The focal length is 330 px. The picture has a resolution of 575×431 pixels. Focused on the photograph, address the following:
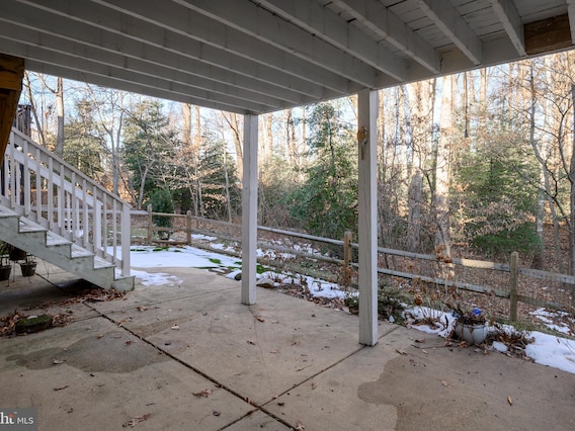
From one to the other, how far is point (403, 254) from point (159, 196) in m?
8.62

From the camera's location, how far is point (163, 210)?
10.8 metres

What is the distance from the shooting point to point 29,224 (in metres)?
4.23

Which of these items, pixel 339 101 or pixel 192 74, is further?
pixel 339 101

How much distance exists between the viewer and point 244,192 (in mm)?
4296

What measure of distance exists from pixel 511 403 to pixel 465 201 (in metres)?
5.40

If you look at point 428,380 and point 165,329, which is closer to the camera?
point 428,380

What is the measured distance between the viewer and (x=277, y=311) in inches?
163

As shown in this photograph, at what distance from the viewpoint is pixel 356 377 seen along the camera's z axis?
8.47ft

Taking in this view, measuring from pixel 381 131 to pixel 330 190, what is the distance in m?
1.92

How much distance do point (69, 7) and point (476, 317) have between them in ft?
13.2

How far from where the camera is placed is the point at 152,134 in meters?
12.9

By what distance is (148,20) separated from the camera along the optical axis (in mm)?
1845

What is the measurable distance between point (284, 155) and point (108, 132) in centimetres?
724

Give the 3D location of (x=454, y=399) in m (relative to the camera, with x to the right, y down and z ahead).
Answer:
(1.16, 1.28, 2.31)

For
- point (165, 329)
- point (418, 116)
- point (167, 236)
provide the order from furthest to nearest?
point (167, 236)
point (418, 116)
point (165, 329)

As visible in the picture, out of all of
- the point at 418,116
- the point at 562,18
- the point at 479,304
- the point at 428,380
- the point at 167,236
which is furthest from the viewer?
the point at 167,236

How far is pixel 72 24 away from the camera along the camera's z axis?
6.79 ft

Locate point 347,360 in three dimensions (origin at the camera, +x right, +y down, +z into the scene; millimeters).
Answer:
(519, 1250, 2867)

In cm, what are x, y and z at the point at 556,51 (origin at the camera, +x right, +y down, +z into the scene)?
(179, -109, 220)

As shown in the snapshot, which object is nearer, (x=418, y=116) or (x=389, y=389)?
(x=389, y=389)

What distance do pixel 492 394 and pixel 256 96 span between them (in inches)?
131

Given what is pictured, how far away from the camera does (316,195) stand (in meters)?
7.29
